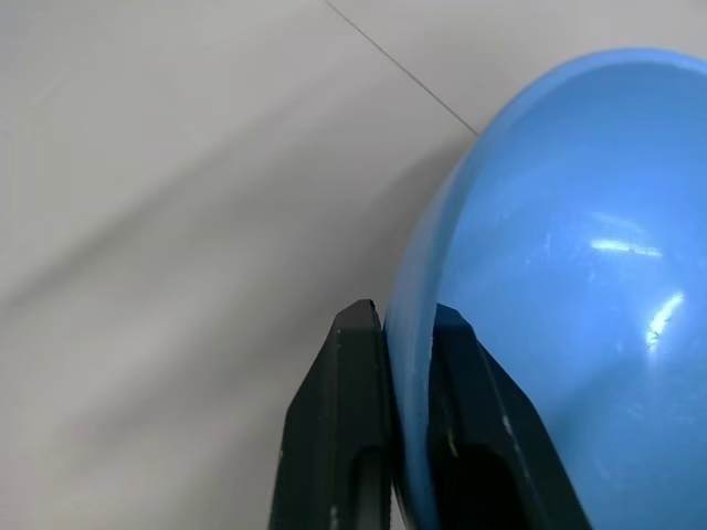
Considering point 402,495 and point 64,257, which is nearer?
point 402,495

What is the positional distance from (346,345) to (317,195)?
0.281ft

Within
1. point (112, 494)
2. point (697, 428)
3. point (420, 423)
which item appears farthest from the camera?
point (697, 428)

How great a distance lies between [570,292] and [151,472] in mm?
127

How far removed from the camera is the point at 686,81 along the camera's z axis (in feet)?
0.282

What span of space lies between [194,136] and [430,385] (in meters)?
0.116

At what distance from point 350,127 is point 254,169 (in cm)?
4.1

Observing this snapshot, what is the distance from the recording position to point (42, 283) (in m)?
0.116

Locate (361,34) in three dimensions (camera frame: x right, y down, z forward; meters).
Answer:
(0.006, -0.094, 0.177)

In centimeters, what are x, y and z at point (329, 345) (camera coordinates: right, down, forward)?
(-0.3, 1.3, 7.0)

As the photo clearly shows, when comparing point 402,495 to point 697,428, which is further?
point 697,428

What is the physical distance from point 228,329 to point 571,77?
0.333 ft

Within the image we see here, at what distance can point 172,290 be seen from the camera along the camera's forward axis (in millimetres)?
125

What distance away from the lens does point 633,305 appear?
0.137m

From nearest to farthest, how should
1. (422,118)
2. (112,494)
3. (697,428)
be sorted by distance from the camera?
(112,494) < (697,428) < (422,118)

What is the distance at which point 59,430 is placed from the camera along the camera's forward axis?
0.107 m

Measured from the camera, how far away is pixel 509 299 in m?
0.124

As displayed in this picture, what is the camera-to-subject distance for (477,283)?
12.0 centimetres

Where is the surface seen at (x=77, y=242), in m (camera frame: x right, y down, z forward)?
(-0.076, -0.006, 0.122)

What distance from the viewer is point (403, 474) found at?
0.062 meters

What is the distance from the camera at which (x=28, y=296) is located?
0.115 meters

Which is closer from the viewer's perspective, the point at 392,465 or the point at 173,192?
the point at 392,465

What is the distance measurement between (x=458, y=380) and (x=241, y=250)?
0.289 feet
